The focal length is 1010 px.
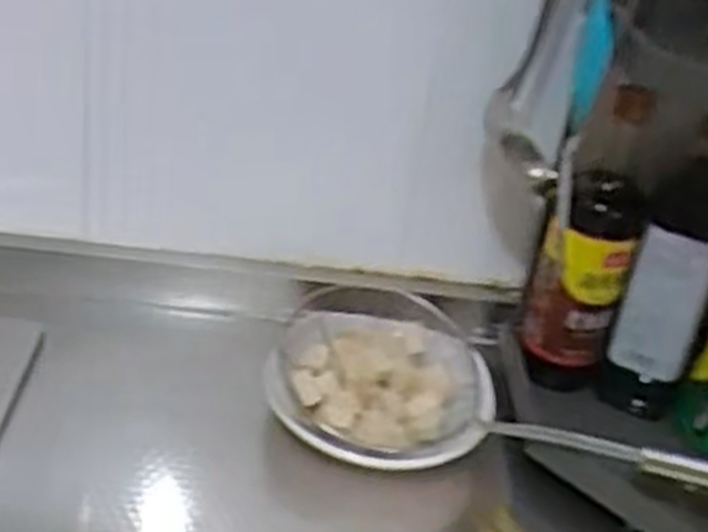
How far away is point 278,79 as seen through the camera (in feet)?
3.742

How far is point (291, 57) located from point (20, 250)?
0.362 meters

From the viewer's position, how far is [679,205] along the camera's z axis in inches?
32.78

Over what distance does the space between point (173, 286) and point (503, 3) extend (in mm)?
469

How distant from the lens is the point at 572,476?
833 mm

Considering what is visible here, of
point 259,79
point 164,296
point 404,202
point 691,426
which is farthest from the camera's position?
point 404,202

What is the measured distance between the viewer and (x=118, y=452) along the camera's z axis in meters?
0.824

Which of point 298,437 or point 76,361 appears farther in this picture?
point 76,361

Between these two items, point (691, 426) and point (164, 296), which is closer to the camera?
point (691, 426)

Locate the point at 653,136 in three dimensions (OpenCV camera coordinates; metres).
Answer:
(0.242, -0.104, 0.825)

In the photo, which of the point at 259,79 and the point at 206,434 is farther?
the point at 259,79

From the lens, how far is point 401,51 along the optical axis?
1136mm

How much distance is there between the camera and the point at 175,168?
123.5cm

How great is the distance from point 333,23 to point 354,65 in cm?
9.1

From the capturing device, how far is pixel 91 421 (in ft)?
2.789

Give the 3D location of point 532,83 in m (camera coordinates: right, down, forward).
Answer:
(0.145, -0.148, 0.827)

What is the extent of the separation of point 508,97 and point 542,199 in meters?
0.092

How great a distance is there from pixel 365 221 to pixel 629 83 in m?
0.615

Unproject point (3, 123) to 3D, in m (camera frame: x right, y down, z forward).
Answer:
(-0.371, -0.150, 1.053)

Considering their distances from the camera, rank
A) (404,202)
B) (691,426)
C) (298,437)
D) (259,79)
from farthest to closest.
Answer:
1. (404,202)
2. (259,79)
3. (691,426)
4. (298,437)

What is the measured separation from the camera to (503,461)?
84.7cm

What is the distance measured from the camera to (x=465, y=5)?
1.076m

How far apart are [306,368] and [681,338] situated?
319mm
